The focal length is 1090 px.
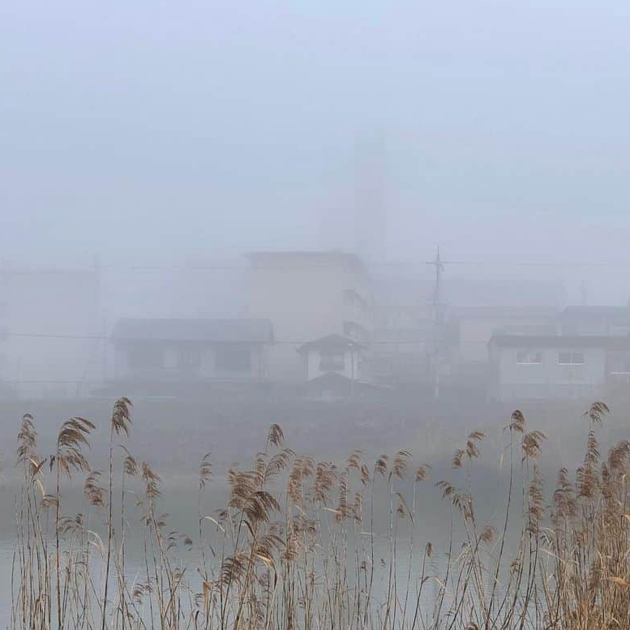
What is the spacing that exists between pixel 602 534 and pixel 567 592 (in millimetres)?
331

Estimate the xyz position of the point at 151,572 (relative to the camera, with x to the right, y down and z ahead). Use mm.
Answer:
(-1794, 2821, 12000)

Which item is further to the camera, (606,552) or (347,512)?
(347,512)

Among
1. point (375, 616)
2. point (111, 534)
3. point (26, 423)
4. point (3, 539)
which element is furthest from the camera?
point (3, 539)

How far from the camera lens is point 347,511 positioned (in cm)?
670

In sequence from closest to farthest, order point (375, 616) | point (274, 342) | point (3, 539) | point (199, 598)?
point (199, 598)
point (375, 616)
point (3, 539)
point (274, 342)

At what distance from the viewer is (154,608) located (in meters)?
9.51

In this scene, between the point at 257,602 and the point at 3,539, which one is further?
the point at 3,539

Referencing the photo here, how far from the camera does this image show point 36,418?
47.8 meters

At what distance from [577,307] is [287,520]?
63188 millimetres

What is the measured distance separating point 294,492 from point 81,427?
1.61m

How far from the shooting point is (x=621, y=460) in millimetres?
5629

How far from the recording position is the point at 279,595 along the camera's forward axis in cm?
726

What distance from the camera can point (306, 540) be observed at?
6510 millimetres

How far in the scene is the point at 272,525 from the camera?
250 inches

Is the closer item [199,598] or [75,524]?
[75,524]

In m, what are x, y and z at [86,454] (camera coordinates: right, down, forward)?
(-8.12, 4.96, 39.00)

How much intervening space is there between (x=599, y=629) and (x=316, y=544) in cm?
239

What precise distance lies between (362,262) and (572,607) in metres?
68.6

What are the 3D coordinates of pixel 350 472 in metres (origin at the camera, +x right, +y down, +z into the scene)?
(1.01, 4.45, 30.68)

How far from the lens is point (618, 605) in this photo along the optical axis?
4450 mm

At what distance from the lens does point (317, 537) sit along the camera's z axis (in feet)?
24.2

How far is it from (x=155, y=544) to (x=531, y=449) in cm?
719
